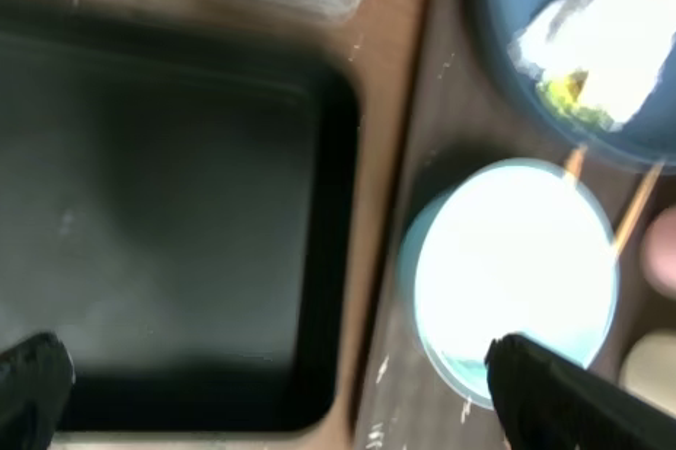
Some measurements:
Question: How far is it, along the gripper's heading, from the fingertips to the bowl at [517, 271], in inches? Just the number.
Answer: 6.6

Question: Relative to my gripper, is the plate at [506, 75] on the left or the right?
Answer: right

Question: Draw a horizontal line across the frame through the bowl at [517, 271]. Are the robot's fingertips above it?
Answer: no

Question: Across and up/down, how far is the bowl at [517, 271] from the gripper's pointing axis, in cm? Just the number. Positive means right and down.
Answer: [+14.9, +9.9]

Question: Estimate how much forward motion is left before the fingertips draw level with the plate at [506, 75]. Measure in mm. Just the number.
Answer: 200

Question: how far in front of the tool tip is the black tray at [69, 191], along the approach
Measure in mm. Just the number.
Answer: 137

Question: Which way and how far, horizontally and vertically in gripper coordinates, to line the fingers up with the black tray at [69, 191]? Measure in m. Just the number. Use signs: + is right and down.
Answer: [-0.101, +0.030]

